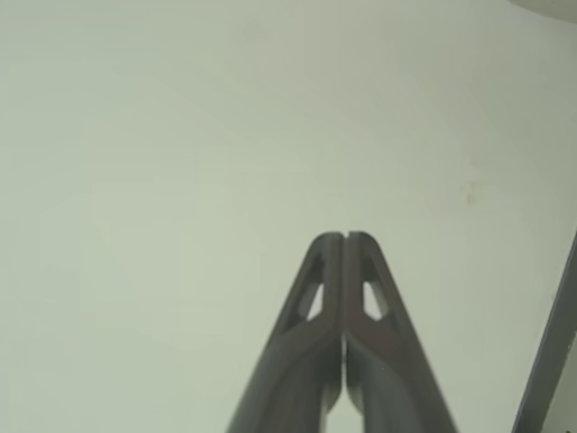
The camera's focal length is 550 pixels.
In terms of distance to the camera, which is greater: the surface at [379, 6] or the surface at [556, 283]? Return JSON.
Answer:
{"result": "surface at [556, 283]"}
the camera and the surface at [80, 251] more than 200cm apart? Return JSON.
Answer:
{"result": false}
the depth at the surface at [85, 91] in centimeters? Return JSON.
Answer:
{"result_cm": 58.7}
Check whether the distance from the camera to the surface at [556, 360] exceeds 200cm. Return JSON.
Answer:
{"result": false}
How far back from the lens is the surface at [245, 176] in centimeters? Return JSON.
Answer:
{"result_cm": 64.1}
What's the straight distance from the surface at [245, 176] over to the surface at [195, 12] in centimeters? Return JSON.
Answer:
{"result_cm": 18.0}
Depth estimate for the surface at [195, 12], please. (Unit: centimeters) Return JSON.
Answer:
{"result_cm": 55.8}
